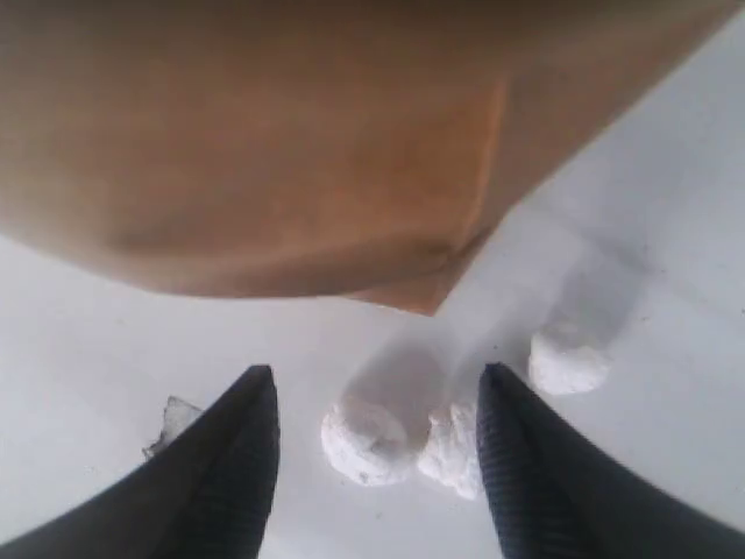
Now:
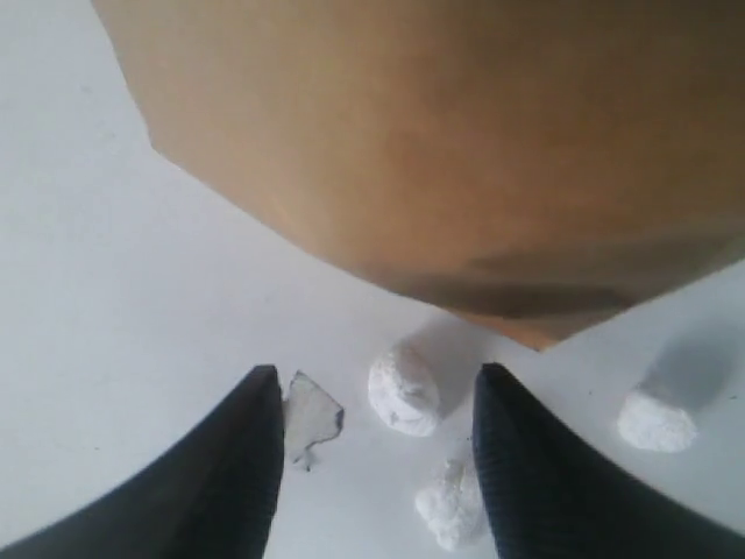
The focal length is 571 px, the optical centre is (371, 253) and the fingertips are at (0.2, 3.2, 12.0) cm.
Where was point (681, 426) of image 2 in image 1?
[590, 363]
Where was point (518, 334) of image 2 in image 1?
[406, 303]
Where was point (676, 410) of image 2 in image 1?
[582, 348]
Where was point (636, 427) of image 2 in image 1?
[547, 374]
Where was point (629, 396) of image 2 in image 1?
[534, 343]
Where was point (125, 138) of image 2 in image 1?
out of view
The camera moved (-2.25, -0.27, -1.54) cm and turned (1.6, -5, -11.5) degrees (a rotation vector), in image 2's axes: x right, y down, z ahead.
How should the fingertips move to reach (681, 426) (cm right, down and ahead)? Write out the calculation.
Same point in image 1: (590, 363)
Lens distortion: small
Without the rotation = (590, 363) rotated by (-1.6, 5, 11.5) degrees = (621, 432)
Disparity in x = 621 - 681 = -60 px
Pixels from centre = 621 - 371 = 250 px
Depth = (focal length × move right - pixels from centre × move ahead) / disparity = (571 × (-2.25) - 250 × (-1.54)) / (-60) = (-1284.75 - (-385)) / (-60) = -899.75 / (-60) = 15.0 cm
Right of the camera = (x - centre x) × depth / focal length = (681 - 371) × 15.0 / 571 = 8.1 cm
Down from the camera = (y - centre y) × depth / focal length = (426 - 253) × 15.0 / 571 = 4.5 cm
Offset = (right, down, depth) - fingertips = (8.1, 4.5, 15.0) - (0.2, 3.2, 12.0) = (7.9, 1.3, 3.0) cm
Between the fingers? no
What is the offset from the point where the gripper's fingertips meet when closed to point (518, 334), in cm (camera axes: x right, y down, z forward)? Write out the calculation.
Same point in image 1: (406, 303)
Lens distortion: small
Without the rotation = (406, 303) rotated by (-1.6, 5, 11.5) degrees = (444, 331)
Disparity in x = 444 - 518 = -74 px
Pixels from centre = 444 - 371 = 73 px
Depth = (focal length × move right - pixels from centre × move ahead) / disparity = (571 × (-2.25) - 73 × (-1.54)) / (-74) = (-1284.75 - (-112.42)) / (-74) = -1172.33 / (-74) = 15.8 cm
Right of the camera = (x - centre x) × depth / focal length = (518 - 371) × 15.8 / 571 = 4.1 cm
Down from the camera = (y - centre y) × depth / focal length = (334 - 253) × 15.8 / 571 = 2.2 cm
Offset = (right, down, depth) - fingertips = (4.1, 2.2, 15.8) - (0.2, 3.2, 12.0) = (3.9, -1.0, 3.8) cm
Between the fingers? no
